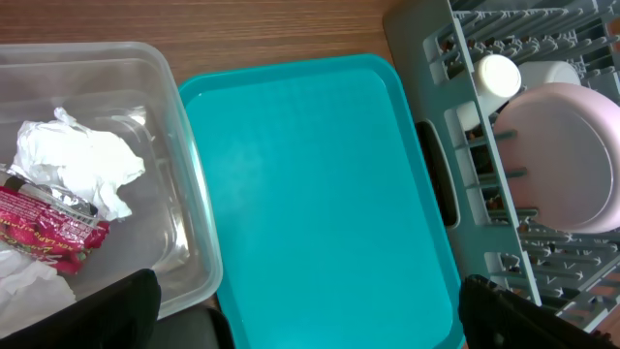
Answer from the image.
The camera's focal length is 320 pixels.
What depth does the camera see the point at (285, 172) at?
35.8 cm
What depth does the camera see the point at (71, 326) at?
6.1 cm
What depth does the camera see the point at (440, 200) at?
44.3 cm
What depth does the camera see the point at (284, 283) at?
34.1 cm
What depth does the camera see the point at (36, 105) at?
25.3 cm
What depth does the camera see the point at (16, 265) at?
23.6 cm
